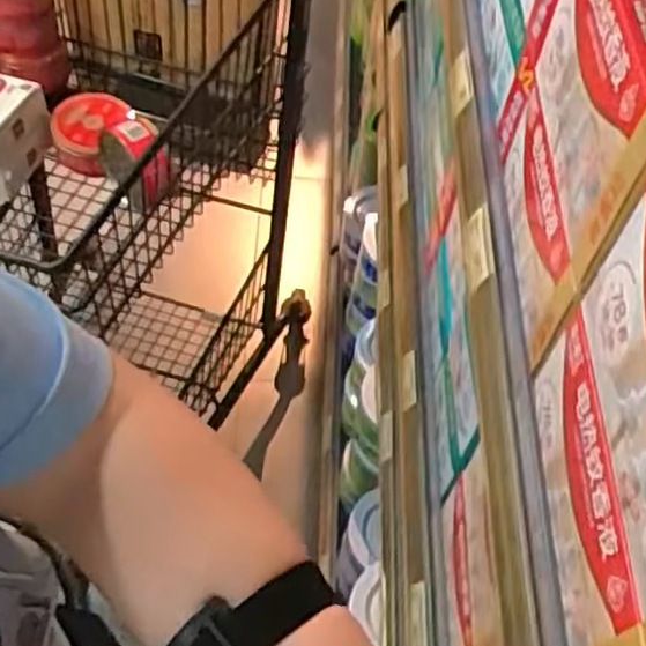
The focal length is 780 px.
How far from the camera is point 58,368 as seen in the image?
31.2cm

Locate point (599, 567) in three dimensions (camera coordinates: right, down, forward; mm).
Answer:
(124, 110, 353)

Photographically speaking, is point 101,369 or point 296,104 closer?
point 101,369

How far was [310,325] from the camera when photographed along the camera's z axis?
184.7 cm

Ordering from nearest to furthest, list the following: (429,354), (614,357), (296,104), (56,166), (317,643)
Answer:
(317,643)
(614,357)
(429,354)
(56,166)
(296,104)

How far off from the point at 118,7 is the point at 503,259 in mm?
828

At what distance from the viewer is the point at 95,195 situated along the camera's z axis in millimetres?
1023

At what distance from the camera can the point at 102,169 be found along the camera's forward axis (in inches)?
40.29

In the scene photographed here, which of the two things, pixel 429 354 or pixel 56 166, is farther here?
pixel 56 166

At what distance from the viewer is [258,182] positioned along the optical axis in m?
1.351

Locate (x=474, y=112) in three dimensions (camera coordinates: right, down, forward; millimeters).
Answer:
(128, -178, 670)

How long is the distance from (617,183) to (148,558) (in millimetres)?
263

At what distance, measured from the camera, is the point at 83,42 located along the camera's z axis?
1.172 metres

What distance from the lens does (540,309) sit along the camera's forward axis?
46.8cm

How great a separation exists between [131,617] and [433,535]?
47.5cm

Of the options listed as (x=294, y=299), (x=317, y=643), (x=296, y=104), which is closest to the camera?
(x=317, y=643)

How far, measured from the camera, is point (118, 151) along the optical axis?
3.243 ft

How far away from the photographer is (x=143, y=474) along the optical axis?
316 mm

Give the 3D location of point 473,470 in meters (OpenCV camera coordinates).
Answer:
(0.121, 0.119, 0.631)

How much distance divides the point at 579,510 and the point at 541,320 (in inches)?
4.81

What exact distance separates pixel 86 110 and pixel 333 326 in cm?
94.8

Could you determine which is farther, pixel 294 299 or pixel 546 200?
pixel 294 299

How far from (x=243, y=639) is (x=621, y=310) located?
215 mm
